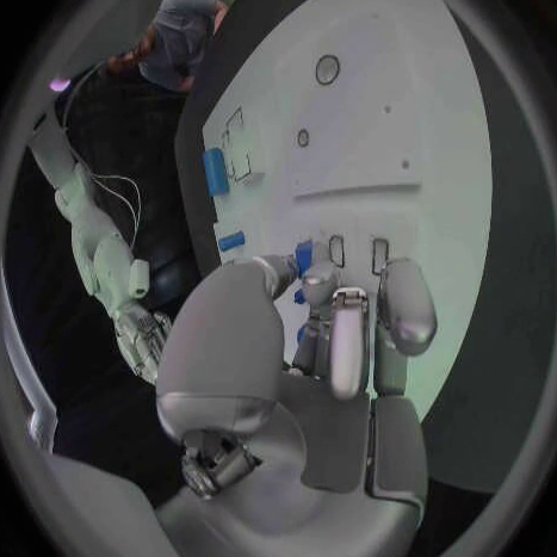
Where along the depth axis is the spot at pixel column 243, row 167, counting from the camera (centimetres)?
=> 16.8 cm
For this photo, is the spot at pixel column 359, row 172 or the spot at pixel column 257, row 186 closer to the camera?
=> the spot at pixel column 359, row 172
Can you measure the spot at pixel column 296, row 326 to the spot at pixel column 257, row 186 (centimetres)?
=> 15.9 cm
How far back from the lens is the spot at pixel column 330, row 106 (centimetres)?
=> 9.0 cm
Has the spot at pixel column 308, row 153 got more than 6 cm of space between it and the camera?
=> yes
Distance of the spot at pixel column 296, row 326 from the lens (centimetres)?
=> 22.2 cm
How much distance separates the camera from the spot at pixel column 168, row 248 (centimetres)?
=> 89.7 cm
